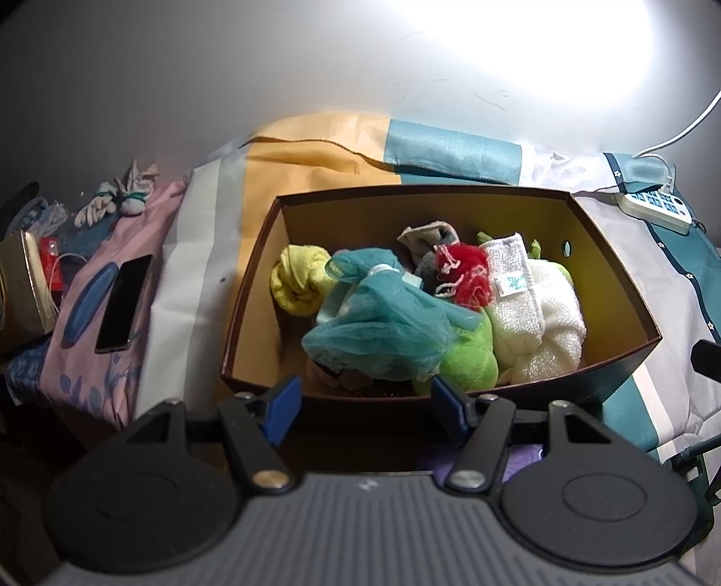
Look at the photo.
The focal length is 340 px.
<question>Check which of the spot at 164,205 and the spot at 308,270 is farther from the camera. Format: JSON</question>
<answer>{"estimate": "spot at 164,205"}</answer>
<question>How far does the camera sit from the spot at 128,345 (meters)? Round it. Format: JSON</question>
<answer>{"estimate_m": 0.36}</answer>
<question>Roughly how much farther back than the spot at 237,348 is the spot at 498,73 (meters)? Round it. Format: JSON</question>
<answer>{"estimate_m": 0.21}</answer>
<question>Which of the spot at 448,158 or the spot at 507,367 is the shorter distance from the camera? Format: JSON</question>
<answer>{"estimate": "spot at 507,367"}</answer>
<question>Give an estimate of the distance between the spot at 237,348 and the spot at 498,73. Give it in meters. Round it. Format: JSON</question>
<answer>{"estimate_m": 0.55}</answer>
